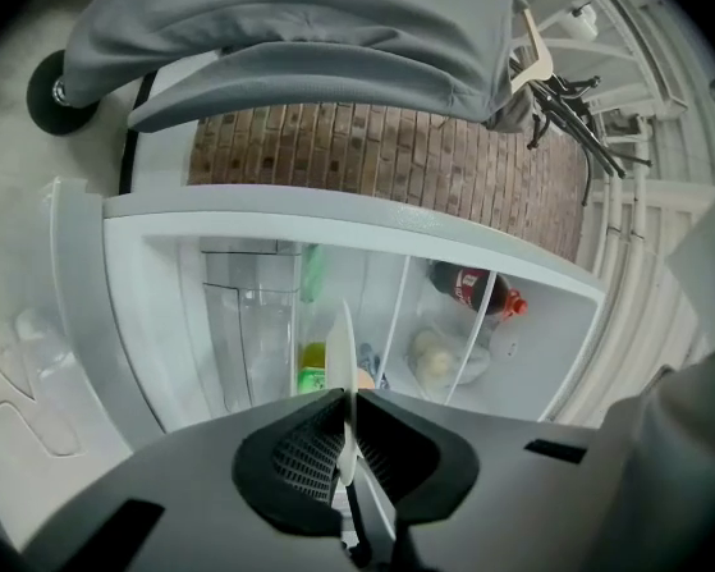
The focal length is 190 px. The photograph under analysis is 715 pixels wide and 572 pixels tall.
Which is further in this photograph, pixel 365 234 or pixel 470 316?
pixel 470 316

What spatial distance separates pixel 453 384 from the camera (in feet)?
1.320

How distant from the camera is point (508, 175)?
707 millimetres

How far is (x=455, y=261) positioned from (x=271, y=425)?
0.582ft

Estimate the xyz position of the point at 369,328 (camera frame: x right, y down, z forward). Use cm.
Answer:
(3.9, 14.2, 63.7)

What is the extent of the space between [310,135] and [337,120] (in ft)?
0.368

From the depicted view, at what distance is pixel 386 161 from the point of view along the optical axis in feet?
2.100

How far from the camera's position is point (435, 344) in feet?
1.793

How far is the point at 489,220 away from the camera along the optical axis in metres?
0.748

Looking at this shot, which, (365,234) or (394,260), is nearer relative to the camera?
(365,234)

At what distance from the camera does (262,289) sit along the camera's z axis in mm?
249

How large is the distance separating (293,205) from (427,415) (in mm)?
149

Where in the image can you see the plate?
(344,353)

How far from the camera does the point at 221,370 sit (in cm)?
27.6

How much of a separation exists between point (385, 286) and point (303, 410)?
0.546 metres

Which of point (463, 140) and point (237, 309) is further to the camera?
point (463, 140)

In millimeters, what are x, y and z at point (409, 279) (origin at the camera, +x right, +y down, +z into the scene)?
(170, -21, 616)

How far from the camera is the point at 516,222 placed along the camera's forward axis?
2.522 ft
